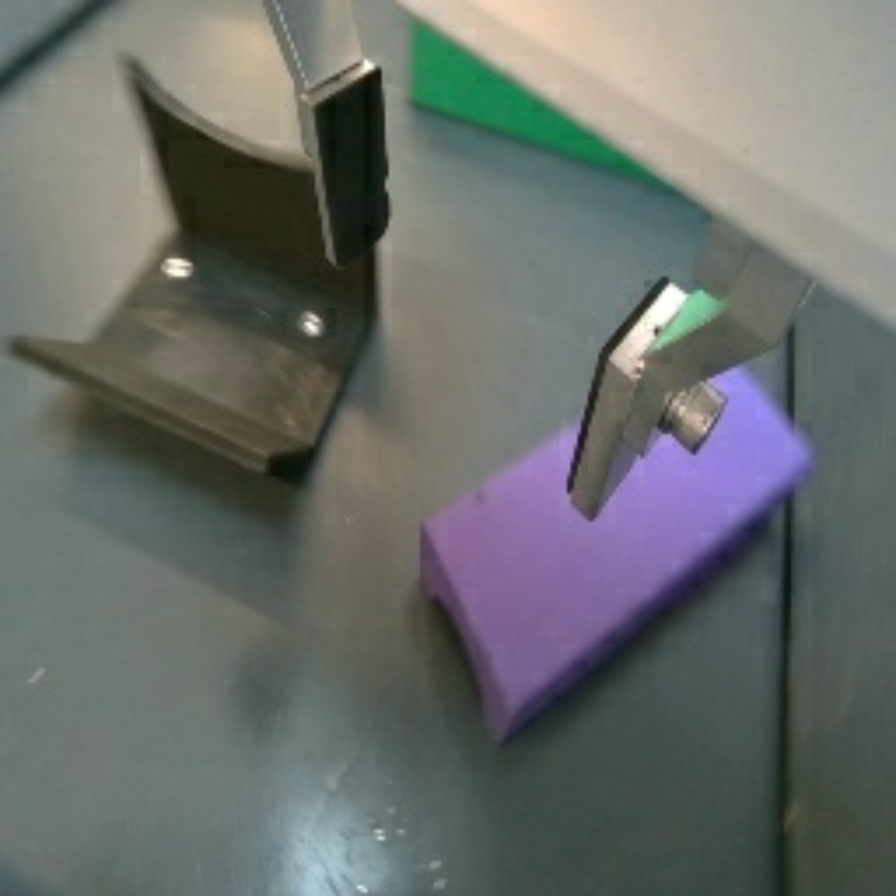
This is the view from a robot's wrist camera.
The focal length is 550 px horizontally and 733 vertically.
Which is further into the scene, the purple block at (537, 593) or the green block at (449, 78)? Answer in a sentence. Of the purple block at (537, 593) and the green block at (449, 78), the one farther from the camera is the green block.
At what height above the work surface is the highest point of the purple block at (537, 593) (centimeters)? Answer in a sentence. The top of the purple block at (537, 593) is 3.6 cm above the work surface.
